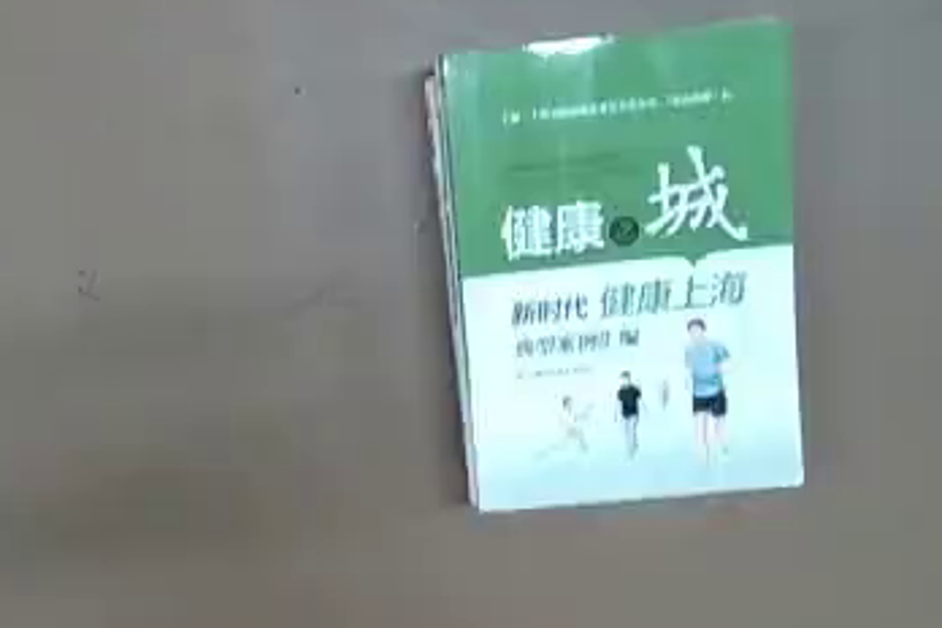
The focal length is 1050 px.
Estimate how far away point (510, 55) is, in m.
0.519
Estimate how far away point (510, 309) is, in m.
0.542
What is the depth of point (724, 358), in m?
0.545
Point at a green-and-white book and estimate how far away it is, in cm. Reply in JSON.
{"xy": [621, 263], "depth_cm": 53.7}
